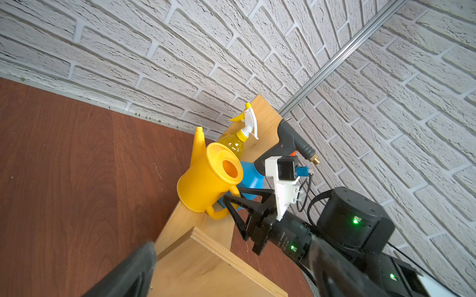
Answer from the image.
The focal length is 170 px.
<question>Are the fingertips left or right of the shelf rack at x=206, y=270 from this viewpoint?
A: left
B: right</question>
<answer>B</answer>
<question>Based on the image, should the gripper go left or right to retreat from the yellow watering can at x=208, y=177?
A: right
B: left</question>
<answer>A</answer>
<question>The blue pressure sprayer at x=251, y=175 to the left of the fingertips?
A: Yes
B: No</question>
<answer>B</answer>
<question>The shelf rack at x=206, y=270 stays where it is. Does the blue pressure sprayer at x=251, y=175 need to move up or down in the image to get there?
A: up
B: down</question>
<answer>B</answer>
